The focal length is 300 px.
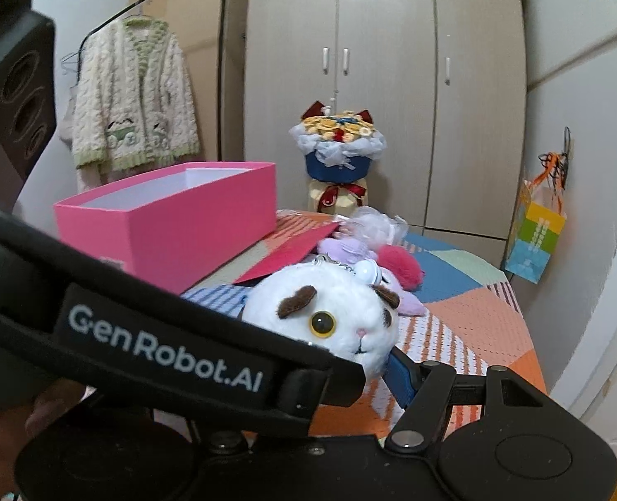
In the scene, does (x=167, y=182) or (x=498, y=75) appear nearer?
(x=167, y=182)

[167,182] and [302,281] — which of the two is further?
[167,182]

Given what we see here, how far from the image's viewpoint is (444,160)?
98.5cm

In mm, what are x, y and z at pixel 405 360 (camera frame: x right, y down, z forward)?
(39, 43, 112)

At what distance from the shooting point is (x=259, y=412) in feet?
0.177

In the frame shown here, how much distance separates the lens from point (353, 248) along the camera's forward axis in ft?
0.995

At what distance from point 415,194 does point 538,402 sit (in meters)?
1.078

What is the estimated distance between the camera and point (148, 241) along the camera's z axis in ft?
0.878

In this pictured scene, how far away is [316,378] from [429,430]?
29 millimetres

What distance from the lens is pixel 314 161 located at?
2.806ft

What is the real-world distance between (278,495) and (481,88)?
1188mm

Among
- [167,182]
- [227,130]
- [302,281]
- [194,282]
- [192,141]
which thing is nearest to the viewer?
[302,281]

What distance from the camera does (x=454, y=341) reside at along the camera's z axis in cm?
25.9

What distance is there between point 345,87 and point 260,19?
450 mm

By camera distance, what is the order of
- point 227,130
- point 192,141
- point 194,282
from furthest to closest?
point 227,130 > point 192,141 > point 194,282

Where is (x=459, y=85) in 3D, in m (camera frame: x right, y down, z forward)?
(0.515, -0.589, 0.872)

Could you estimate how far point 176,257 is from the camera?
0.308 meters

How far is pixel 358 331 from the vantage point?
0.381ft

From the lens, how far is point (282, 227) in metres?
0.541

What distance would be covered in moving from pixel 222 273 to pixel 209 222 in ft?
0.225

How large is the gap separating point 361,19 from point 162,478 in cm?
122.1

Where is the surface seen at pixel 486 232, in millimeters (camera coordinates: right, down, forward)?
(670, -82, 1031)

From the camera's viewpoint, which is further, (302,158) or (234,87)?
(234,87)
